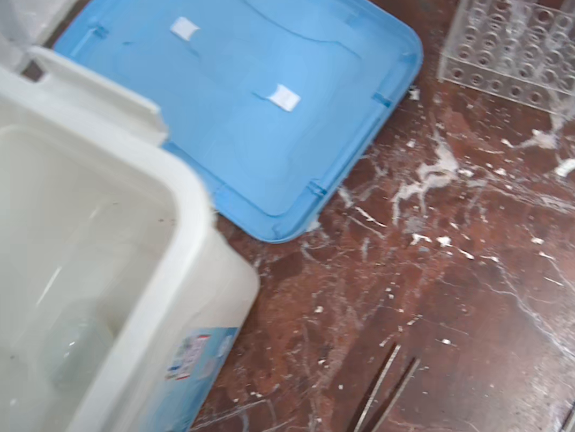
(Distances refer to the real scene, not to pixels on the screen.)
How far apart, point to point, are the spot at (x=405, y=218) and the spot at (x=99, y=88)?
Approximately 24.0 cm

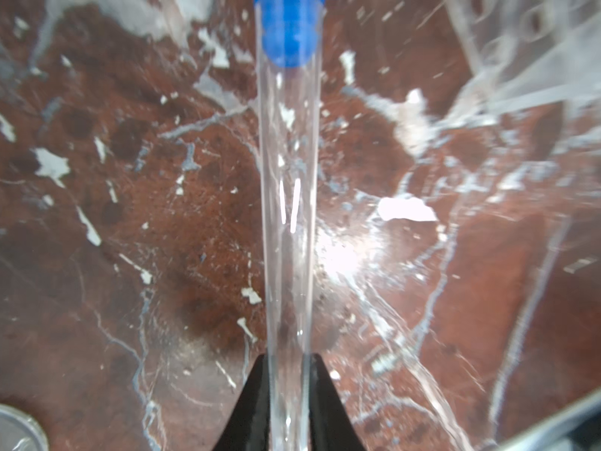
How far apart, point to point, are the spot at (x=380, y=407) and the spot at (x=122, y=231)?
Approximately 14.1 cm

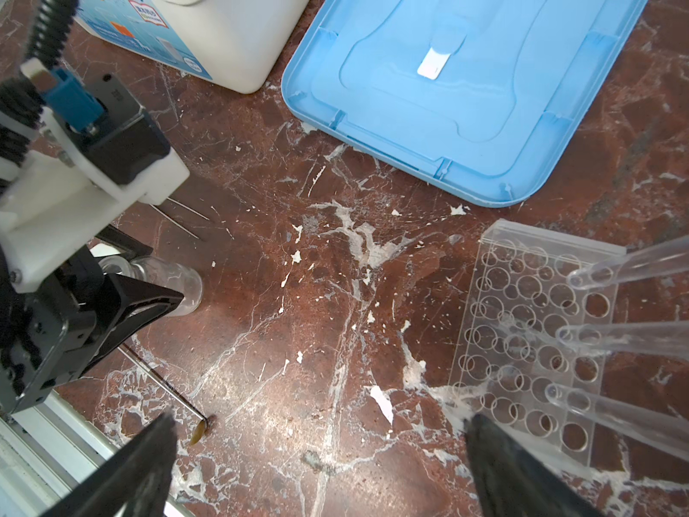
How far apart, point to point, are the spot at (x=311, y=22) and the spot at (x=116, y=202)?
Approximately 28.5 cm

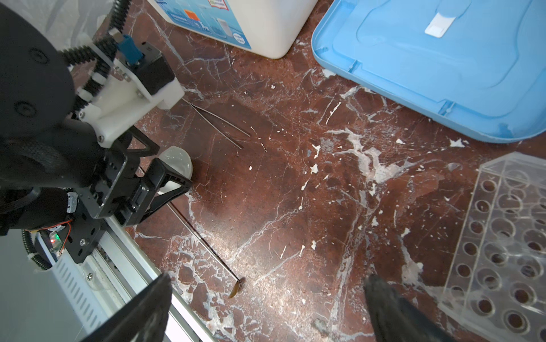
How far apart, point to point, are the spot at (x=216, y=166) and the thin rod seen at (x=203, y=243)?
Approximately 9.7 cm

